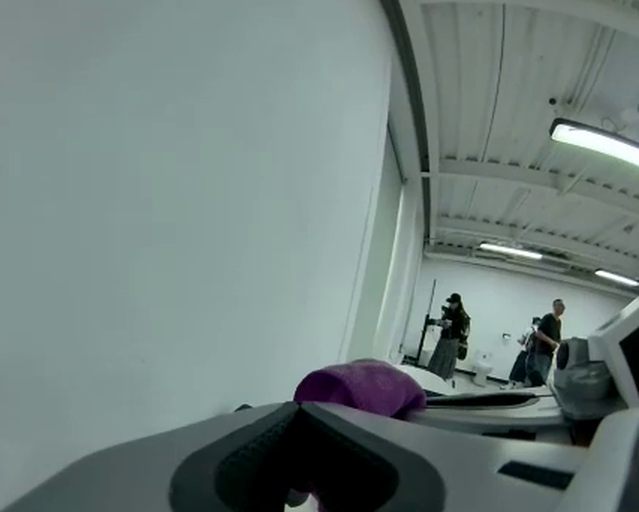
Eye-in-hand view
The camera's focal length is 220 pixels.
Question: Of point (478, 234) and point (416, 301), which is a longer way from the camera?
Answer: Point (416, 301), I'd say.

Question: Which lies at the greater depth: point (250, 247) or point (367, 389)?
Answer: Point (250, 247) is further.

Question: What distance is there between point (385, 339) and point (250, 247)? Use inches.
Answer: Best guess: 90.8 inches.

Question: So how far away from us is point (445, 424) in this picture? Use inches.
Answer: It's about 3.7 inches away.

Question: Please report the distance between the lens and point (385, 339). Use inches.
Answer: Roughly 90.6 inches.

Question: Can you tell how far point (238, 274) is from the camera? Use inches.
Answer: Depth: 13.0 inches.

